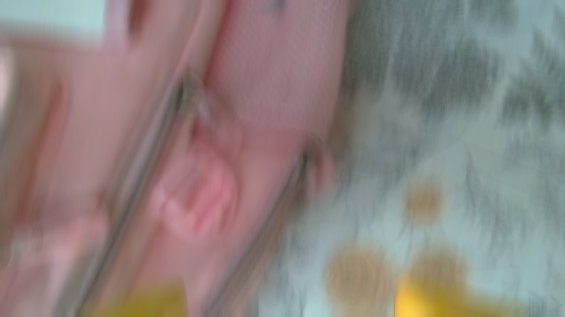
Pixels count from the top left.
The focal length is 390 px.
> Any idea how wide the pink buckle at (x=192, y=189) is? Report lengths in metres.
Around 0.038m.
